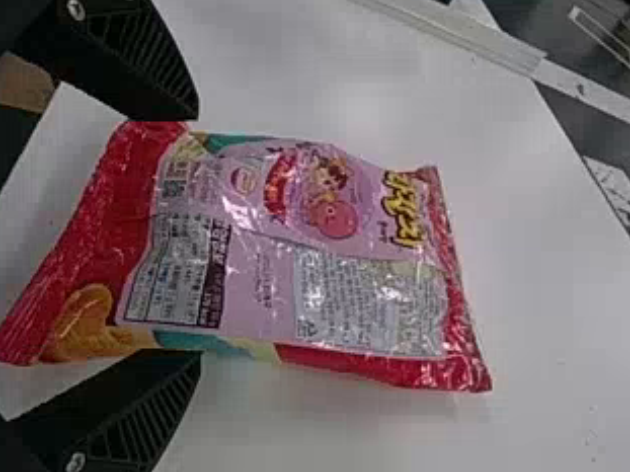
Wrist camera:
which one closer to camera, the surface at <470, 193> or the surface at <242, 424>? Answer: The surface at <242, 424> is nearer.
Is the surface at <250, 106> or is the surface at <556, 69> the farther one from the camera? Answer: That would be the surface at <556, 69>.
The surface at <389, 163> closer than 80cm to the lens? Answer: yes
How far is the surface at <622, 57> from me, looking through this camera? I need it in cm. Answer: The depth is 496.3cm.
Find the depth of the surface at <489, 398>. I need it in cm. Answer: Looks like 28.2cm.
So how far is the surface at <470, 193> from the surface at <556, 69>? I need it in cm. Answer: Approximately 387.3cm.
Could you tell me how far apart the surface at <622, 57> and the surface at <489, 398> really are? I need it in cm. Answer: Around 636.1cm, point to point.
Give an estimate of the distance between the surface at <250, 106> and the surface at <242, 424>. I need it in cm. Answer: About 26.2cm.
